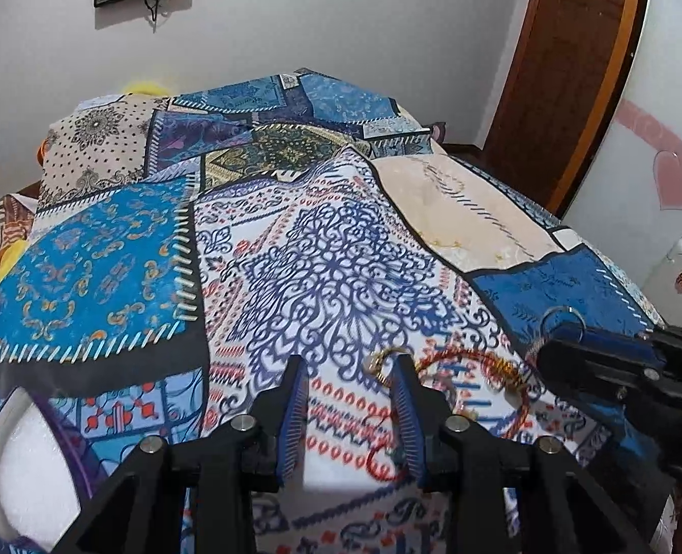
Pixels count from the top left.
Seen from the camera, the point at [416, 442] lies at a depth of 0.076 metres.
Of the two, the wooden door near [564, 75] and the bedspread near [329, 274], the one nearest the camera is the bedspread.
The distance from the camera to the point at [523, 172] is 1.636 metres.
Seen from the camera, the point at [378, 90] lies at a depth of 1.454 metres.
